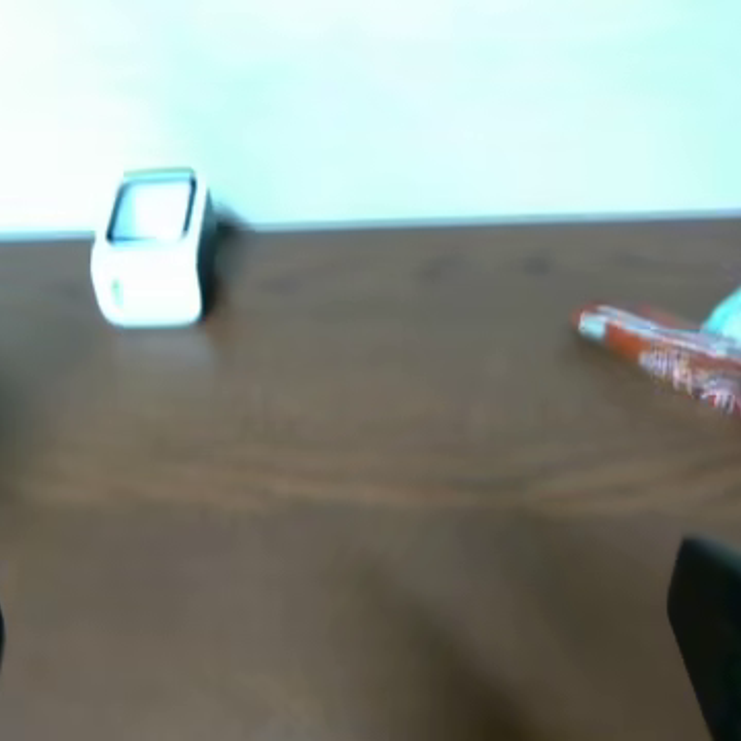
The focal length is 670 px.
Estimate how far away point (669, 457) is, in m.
0.401
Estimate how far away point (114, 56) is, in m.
0.576
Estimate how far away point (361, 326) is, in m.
0.532
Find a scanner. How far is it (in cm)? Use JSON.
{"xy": [153, 248], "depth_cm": 52.0}
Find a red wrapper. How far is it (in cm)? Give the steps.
Position in the image: (702, 367)
Edges: (689, 394), (714, 338)
Apparent size = √((714 - 689)² + (394 - 338)²) = 61 px
True size ≈ 4.0 cm
Depth = focal length · true size / apparent size = 670 · 4.0 / 61 = 43.9 cm
